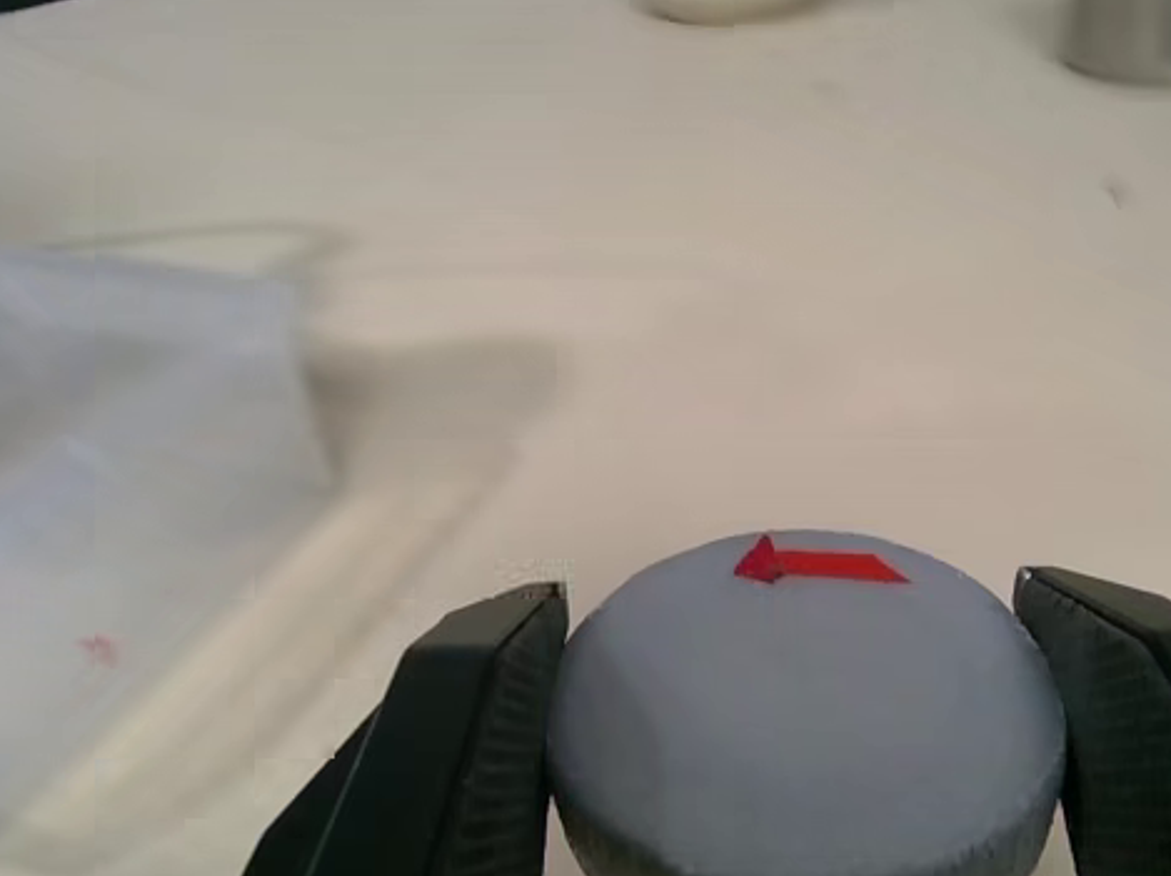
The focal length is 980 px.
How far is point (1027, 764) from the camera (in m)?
0.080
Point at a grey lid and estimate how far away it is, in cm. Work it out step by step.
Location: (807, 747)
Opposite edges: (548, 749), (1064, 749)
Size in pixels = 1064 − 548 = 516 px
True size ≈ 4.4 cm
Distance = focal length × true size / size in pixels = 980 × 4.4 / 516 = 8.4 cm
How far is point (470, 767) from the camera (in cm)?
6.6
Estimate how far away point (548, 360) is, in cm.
25.1
